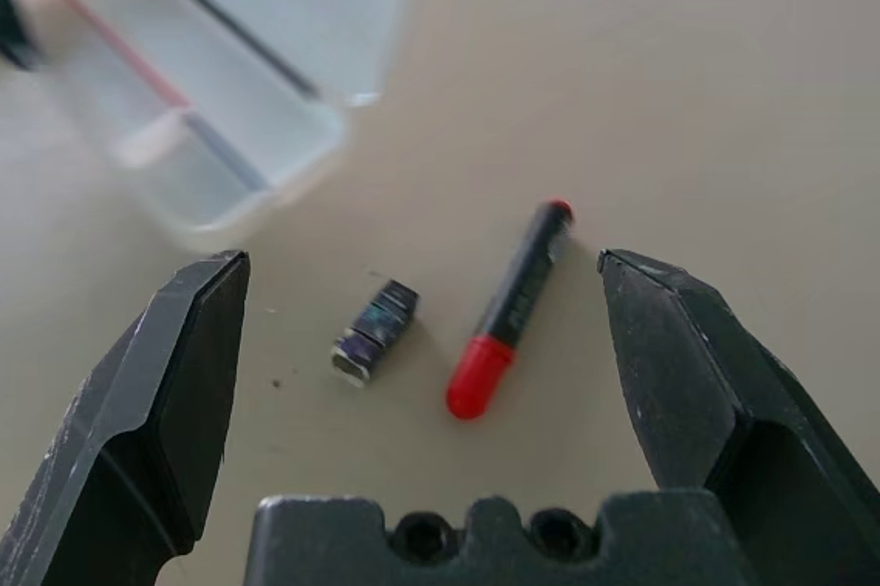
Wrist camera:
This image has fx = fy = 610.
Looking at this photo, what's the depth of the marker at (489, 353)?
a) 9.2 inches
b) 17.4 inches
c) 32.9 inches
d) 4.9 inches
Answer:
a) 9.2 inches
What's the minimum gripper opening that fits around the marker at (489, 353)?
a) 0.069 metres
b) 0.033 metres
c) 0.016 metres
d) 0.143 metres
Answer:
c) 0.016 metres
